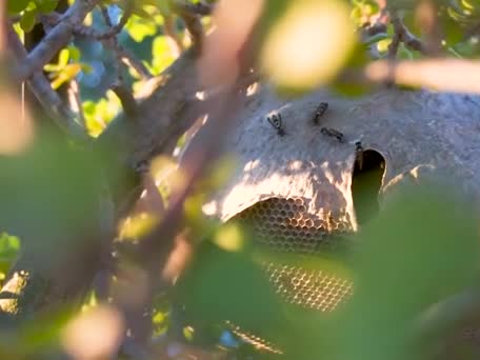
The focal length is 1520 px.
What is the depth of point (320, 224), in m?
0.791
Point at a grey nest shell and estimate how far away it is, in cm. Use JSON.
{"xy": [367, 121], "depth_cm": 79.8}
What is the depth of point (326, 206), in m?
0.775
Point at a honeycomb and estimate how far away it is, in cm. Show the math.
Location: (293, 226)
Edges: (237, 216), (351, 231)
Size in pixels = sqrt((351 - 237)^2 + (231 - 216)^2) = 115 px
Real size: about 6.0 cm
Depth = focal length * real size / size in pixels = 1520 * 6.0 / 115 = 79.3 cm
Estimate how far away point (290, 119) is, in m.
0.817
